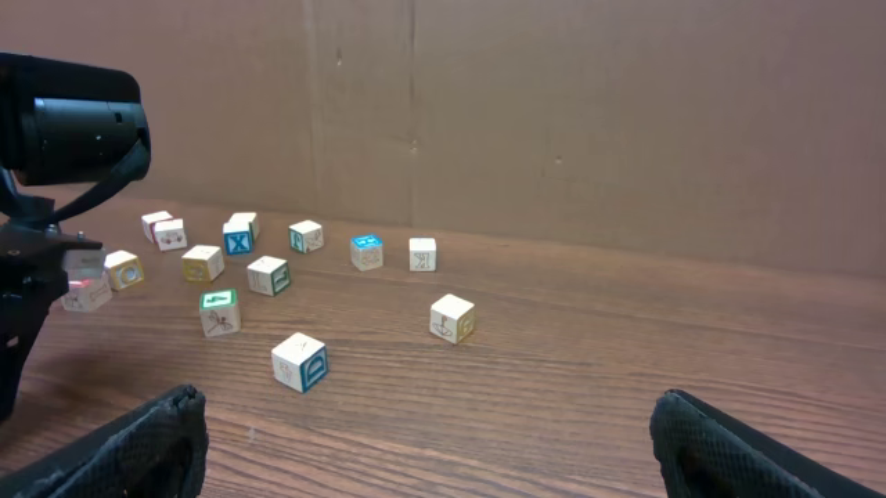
The gap from the gripper tips to the pale cube at (219, 309) is around 364 mm.
The gap from the gripper tips to the block at (299, 358) is around 273 mm.
